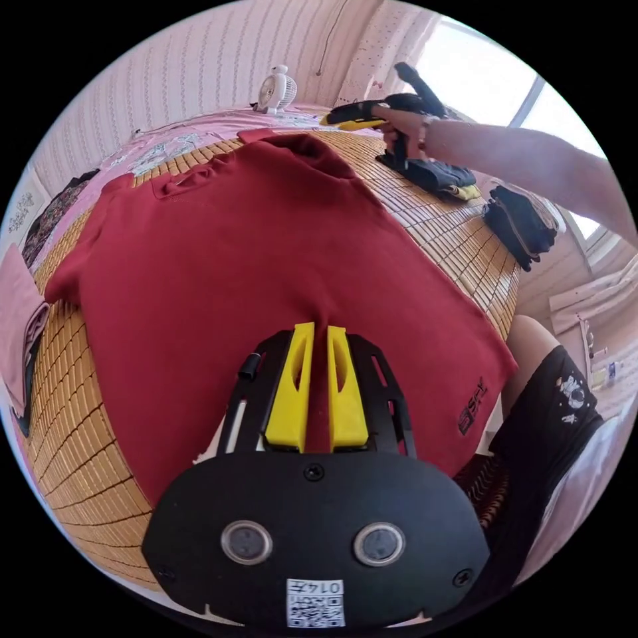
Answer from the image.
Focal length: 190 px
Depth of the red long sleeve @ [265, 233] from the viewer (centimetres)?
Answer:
19.8 cm
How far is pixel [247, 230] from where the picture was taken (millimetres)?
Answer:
195 mm
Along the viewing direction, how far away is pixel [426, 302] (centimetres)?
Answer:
20.3 cm
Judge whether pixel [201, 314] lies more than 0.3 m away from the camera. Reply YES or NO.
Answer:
NO
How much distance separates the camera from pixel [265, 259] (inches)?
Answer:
7.2 in
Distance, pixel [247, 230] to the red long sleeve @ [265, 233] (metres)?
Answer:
0.023 m
